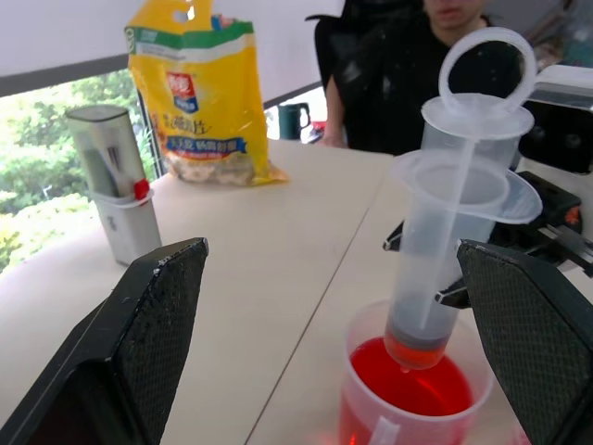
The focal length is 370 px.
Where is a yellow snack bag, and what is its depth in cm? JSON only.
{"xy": [195, 71], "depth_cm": 51.0}
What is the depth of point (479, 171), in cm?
13.9
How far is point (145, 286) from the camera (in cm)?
6.9
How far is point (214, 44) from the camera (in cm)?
49.9
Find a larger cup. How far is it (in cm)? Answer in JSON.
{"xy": [390, 425], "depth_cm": 20.2}
